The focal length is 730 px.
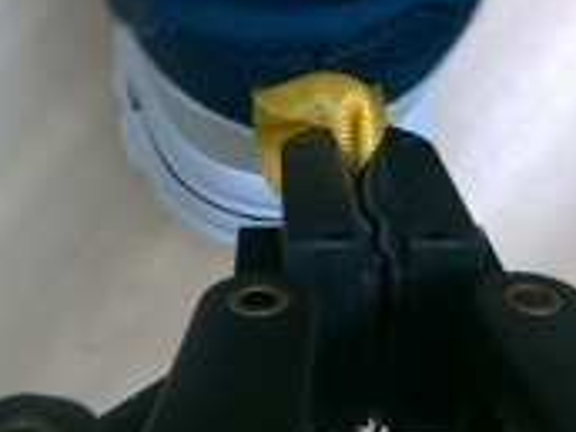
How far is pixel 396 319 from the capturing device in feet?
0.283

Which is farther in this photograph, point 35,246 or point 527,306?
point 35,246

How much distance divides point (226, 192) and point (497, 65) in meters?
0.088

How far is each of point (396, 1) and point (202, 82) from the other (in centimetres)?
3.8

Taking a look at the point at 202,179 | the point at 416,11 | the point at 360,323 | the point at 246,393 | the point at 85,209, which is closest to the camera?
the point at 246,393

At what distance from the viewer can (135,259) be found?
205 mm

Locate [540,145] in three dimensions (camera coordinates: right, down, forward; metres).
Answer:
(0.074, -0.021, 0.211)

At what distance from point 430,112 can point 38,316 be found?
125mm

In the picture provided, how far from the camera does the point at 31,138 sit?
0.651 ft

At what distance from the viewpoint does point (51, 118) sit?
0.198 meters

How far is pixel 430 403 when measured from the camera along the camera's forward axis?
3.49 inches

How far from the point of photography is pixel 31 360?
0.677 feet

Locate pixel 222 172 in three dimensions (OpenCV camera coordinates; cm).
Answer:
(-1.6, -1.1, 17.5)

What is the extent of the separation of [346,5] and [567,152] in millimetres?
123

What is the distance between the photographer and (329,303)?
3.35 inches

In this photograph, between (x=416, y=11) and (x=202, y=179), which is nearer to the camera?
(x=416, y=11)

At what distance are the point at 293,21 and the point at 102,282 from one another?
4.58 inches

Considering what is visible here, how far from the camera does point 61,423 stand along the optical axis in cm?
6.3

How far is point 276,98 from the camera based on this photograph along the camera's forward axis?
0.404 ft

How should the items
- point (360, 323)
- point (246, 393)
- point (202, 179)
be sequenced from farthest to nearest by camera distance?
1. point (202, 179)
2. point (360, 323)
3. point (246, 393)

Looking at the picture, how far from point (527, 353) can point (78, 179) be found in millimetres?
156

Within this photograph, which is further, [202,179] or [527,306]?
[202,179]

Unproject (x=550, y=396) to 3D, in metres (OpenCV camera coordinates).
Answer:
(0.023, 0.016, 0.063)
